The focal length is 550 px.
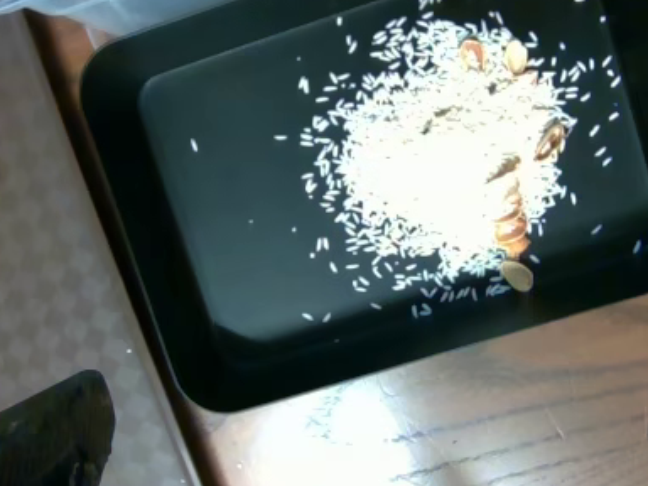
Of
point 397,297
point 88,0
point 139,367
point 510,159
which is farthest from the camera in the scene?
point 139,367

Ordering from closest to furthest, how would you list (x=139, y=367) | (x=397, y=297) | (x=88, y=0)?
(x=88, y=0) < (x=397, y=297) < (x=139, y=367)

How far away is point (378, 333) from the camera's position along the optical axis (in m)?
0.30

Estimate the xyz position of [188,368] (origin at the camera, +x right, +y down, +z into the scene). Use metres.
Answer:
(-0.068, 0.064, 0.289)

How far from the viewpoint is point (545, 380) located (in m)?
0.30

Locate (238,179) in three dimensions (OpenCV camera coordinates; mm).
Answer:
(-45, -35, 302)

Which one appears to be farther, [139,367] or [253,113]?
[139,367]

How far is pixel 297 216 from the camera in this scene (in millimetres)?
300

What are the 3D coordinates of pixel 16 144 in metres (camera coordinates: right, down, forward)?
(-0.169, -0.055, 0.316)

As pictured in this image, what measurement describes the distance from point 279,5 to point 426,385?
8.49 inches

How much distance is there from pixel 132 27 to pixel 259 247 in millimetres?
126

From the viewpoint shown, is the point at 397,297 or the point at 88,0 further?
the point at 397,297

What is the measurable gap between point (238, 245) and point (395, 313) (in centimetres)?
9.4

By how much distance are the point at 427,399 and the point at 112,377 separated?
180mm

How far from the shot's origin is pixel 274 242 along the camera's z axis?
30.4 centimetres

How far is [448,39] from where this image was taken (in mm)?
277

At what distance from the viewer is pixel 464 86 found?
277mm

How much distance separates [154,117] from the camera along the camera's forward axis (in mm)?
304

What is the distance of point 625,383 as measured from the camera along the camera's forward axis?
0.29 metres

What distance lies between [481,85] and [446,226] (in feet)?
0.25

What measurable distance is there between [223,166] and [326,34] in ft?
0.29

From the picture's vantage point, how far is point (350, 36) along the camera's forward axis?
284mm

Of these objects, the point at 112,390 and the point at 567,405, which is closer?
the point at 567,405
